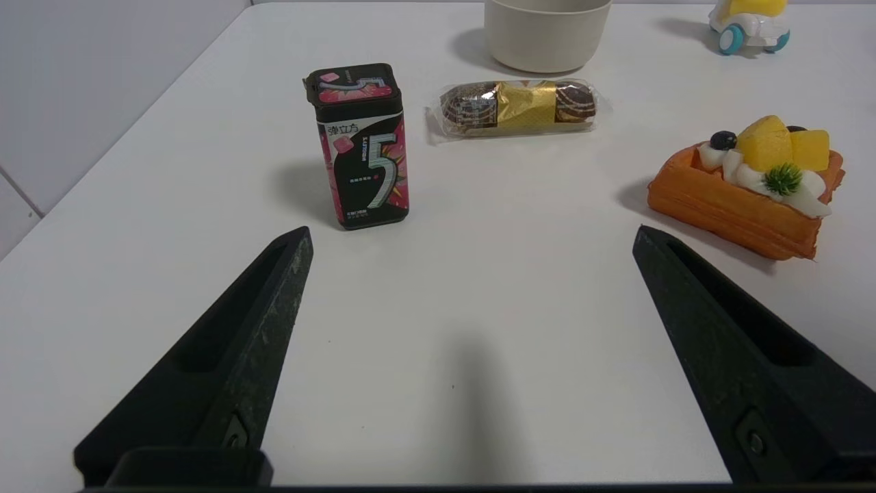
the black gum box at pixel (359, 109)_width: 4.0 cm.
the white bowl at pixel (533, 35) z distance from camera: 36.9 cm.
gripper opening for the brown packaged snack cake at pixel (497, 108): 3.6 cm.
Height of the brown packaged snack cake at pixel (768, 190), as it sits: 5.8 cm.
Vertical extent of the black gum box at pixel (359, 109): 8.1 cm.
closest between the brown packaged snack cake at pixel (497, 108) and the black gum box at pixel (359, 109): The black gum box.
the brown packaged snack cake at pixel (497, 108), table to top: 3.2 cm.
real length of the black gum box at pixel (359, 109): 8.4 cm.
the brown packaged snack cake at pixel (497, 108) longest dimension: 11.2 cm.
